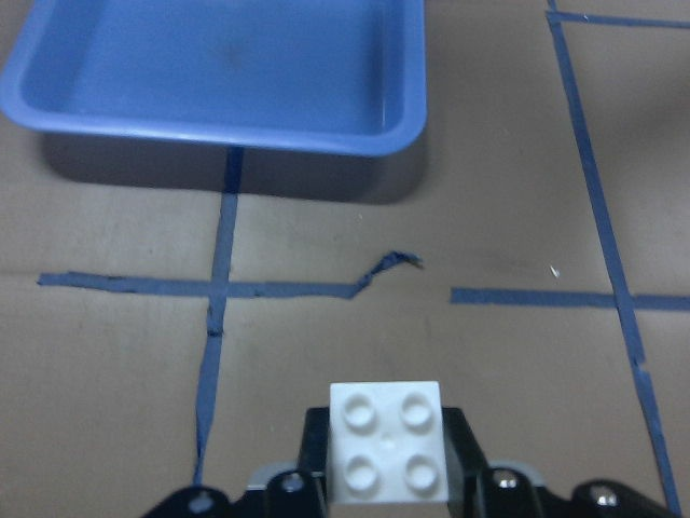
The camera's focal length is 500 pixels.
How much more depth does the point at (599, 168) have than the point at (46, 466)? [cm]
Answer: Behind the point at (46, 466), at a greater camera distance, sits the point at (599, 168), by 10cm.
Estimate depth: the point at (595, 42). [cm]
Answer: Seen from the camera, the point at (595, 42) lies at a depth of 40cm.
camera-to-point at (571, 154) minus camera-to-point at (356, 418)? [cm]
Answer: The difference in camera distance, the point at (571, 154) minus the point at (356, 418), is 20cm.
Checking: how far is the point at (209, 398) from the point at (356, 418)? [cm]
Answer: Taking depth into account, the point at (209, 398) and the point at (356, 418) are 15cm apart.
